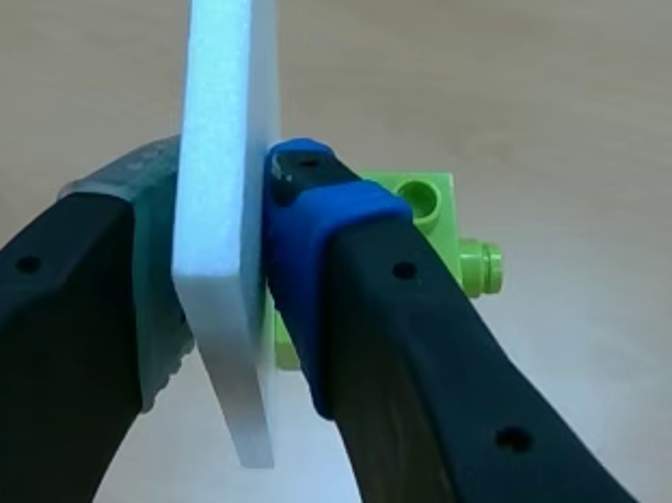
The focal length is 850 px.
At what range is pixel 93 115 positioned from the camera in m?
0.36

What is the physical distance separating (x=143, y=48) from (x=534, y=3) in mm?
222

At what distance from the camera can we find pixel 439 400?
7.2 centimetres

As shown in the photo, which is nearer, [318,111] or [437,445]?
[437,445]

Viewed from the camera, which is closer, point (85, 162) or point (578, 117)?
point (85, 162)

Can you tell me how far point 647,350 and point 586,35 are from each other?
0.635 ft

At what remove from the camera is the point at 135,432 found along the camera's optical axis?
11.32 inches

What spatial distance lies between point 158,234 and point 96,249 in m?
0.01

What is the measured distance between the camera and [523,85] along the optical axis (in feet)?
1.39

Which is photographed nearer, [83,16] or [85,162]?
[85,162]

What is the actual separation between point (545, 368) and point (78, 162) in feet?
0.66

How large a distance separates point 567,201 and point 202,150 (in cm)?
32.0

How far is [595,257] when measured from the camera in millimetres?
370

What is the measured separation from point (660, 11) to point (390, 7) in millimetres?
169

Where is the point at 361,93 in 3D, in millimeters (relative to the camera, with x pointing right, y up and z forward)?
(12, 75, 397)

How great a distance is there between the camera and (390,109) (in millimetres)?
395

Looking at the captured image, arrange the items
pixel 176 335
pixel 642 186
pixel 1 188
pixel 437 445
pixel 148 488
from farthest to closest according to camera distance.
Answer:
pixel 642 186, pixel 1 188, pixel 148 488, pixel 176 335, pixel 437 445

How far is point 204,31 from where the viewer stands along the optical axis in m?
0.09

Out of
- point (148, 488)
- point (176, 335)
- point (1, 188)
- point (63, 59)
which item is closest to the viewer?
point (176, 335)

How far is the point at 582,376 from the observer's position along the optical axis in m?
0.34

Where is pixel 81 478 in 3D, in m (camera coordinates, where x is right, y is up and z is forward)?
(-0.029, -0.025, 0.098)

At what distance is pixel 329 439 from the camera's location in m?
0.30

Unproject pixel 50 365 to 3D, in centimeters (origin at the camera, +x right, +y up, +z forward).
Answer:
(-2.9, -1.2, 8.8)
